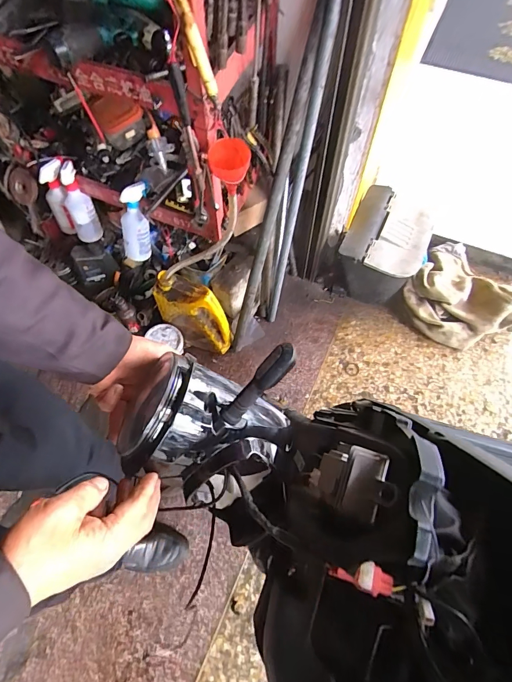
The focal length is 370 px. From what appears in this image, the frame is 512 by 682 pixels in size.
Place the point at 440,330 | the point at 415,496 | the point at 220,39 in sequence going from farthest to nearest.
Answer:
the point at 440,330 > the point at 220,39 > the point at 415,496

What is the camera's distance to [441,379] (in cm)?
126.1

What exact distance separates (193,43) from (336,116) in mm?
566

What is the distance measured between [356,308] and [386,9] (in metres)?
0.83

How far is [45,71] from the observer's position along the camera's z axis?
771mm

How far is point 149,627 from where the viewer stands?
0.94 meters

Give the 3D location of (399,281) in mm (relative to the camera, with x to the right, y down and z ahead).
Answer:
(496, -206, 1285)

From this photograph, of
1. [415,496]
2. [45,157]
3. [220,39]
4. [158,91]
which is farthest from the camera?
[45,157]

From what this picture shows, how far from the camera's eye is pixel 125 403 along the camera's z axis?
47.7 cm

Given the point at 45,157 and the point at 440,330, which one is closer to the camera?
the point at 45,157

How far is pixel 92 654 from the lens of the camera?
91.7 cm

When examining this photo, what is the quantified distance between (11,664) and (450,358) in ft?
5.00

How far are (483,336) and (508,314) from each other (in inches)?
4.05

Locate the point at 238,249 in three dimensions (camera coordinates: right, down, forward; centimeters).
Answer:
(-6.0, -31.2, 126.2)

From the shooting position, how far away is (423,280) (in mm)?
1276

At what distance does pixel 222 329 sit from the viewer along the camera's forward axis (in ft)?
3.70

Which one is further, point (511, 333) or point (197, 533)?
point (511, 333)

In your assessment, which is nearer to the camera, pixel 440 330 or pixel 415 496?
pixel 415 496

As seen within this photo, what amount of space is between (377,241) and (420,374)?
0.48 m

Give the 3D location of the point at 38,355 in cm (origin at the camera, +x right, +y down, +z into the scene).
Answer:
(-22.7, 1.5, 38.8)

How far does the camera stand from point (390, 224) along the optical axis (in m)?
1.31

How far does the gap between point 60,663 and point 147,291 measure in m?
1.06

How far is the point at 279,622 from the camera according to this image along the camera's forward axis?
0.30 metres
